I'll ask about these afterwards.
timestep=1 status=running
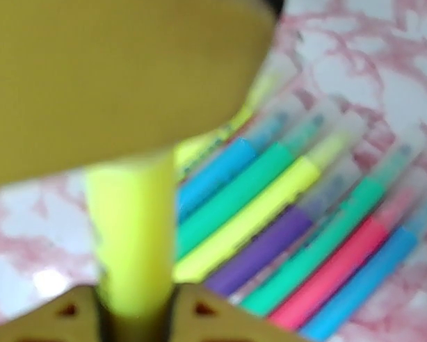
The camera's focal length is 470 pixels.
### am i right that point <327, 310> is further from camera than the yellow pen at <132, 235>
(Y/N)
Y

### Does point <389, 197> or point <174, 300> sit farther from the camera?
point <389, 197>

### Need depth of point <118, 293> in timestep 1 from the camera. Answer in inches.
3.2 inches

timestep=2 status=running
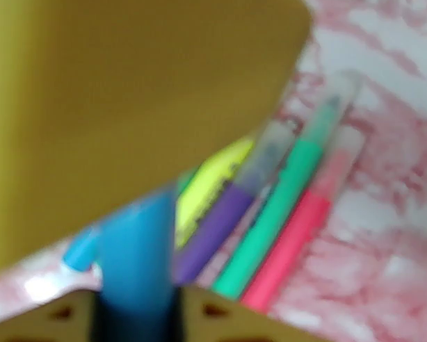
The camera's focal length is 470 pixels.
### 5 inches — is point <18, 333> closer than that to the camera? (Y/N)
Y

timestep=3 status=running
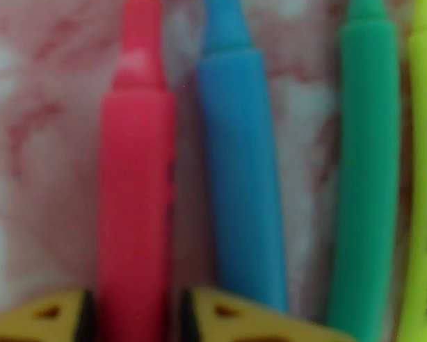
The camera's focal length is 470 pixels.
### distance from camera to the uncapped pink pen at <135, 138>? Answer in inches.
3.4 inches

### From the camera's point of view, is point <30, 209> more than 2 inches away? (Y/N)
Y

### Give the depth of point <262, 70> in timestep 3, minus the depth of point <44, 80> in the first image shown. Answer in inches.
2.2 inches

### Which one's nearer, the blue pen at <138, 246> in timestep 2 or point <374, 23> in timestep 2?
the blue pen at <138, 246> in timestep 2

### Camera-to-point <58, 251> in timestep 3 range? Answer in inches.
3.8 inches

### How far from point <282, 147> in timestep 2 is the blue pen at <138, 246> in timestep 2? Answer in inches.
6.0 inches

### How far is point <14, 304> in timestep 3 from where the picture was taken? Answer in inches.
3.7 inches

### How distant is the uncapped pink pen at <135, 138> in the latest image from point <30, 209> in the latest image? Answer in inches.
1.2 inches

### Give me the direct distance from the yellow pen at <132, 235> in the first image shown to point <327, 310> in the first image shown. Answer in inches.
6.6 inches

